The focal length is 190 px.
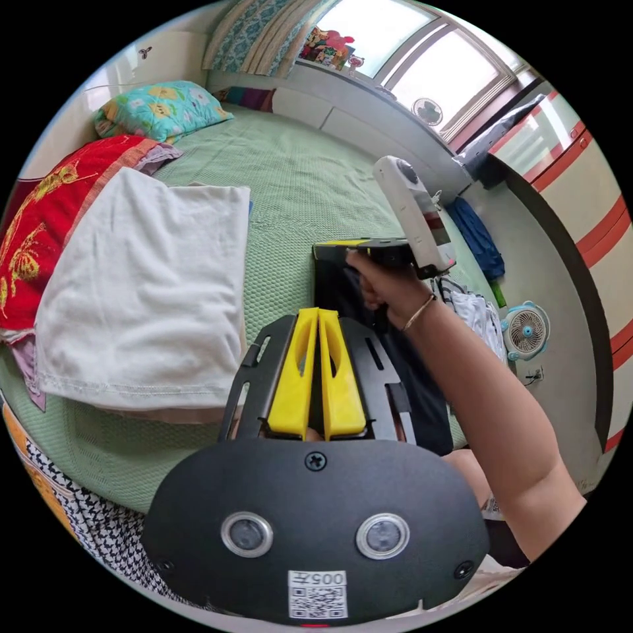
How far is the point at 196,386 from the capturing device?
15.0 centimetres

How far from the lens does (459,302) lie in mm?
473

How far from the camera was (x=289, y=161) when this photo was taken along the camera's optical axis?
50.3 centimetres

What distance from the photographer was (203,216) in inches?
8.72

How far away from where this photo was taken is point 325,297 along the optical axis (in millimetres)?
322

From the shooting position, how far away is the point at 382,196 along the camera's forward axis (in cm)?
71.0

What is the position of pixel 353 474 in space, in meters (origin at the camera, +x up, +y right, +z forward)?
(-0.046, 0.010, 0.043)

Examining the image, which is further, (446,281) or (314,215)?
(446,281)

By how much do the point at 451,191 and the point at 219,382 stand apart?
7.163 ft

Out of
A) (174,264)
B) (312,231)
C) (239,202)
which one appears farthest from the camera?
(312,231)

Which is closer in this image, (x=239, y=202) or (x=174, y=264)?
(x=174, y=264)

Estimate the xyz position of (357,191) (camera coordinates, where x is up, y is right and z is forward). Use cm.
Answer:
(48.0, 14.3, 59.3)

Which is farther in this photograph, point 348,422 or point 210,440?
point 210,440

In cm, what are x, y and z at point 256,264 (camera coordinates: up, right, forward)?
(9.4, -10.6, 29.6)

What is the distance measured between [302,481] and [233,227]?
0.285 metres

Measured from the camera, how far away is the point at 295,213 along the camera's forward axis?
0.388 metres

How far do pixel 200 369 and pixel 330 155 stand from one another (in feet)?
3.350

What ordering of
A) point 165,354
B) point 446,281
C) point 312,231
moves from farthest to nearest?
point 446,281, point 312,231, point 165,354

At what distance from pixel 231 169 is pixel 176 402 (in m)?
0.566

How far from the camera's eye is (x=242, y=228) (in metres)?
0.236

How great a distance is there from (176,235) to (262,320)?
6.89 inches

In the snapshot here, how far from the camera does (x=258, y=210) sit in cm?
35.8

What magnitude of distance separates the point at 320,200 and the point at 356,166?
0.607 meters
